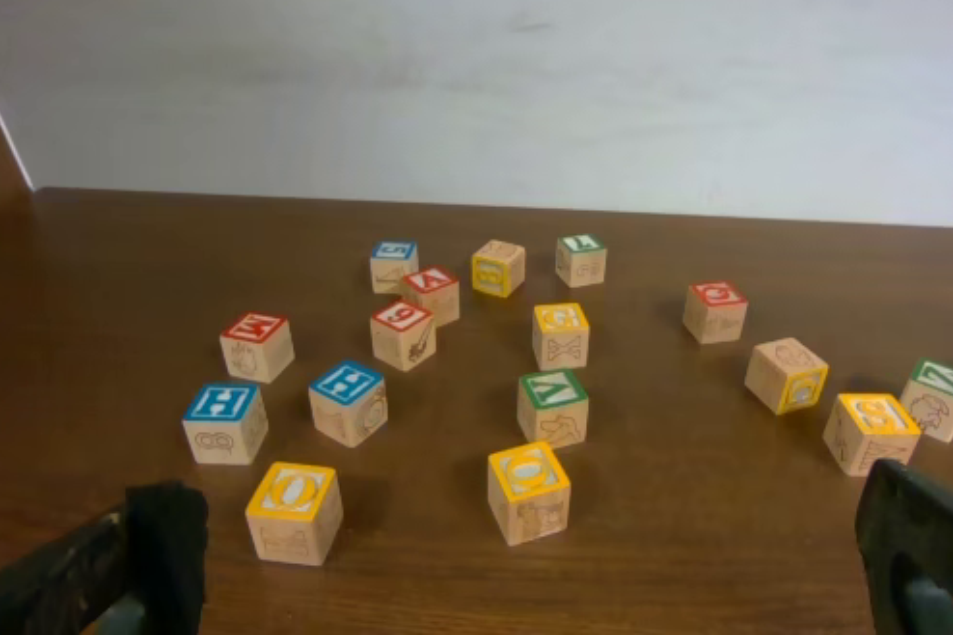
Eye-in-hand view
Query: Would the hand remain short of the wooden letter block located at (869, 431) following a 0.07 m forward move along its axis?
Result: yep
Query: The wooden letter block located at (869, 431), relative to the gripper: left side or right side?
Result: right
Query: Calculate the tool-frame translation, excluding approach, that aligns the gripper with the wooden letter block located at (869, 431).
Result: right 0.181 m and down 0.130 m
